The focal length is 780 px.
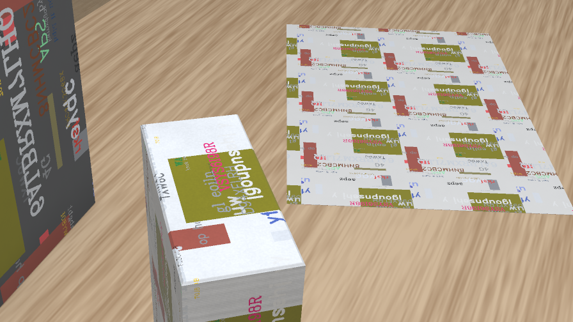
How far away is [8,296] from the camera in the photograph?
0.467 meters

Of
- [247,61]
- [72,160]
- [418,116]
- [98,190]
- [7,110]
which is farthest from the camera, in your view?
[247,61]

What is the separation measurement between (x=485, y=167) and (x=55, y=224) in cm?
32.4

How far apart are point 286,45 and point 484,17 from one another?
0.231 metres

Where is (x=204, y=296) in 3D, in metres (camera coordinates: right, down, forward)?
(-0.024, 0.040, 0.228)

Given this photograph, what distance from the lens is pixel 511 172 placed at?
1.977 ft

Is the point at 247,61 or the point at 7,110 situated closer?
the point at 7,110

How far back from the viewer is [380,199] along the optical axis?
56.6 centimetres

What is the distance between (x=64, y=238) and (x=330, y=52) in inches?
13.45

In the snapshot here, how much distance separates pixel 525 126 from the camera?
25.95 inches

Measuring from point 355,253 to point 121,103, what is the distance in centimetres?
25.8

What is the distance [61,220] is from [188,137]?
0.252 metres

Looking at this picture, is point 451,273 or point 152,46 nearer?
point 451,273

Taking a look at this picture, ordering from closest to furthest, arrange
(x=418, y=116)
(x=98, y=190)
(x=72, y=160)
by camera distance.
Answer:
(x=72, y=160) → (x=98, y=190) → (x=418, y=116)

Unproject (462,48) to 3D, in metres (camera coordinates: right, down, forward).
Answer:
(0.175, -0.112, 0.774)

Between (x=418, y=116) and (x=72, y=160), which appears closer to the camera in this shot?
(x=72, y=160)

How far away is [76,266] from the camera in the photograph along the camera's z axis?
1.618ft

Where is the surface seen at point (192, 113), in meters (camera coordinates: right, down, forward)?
(-0.078, -0.040, 0.649)

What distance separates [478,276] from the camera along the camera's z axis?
0.504 metres

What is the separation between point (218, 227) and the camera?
0.243 meters

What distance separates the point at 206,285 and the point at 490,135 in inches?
18.28

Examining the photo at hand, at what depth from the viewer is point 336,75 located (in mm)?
715

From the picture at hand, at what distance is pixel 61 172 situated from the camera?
0.491m
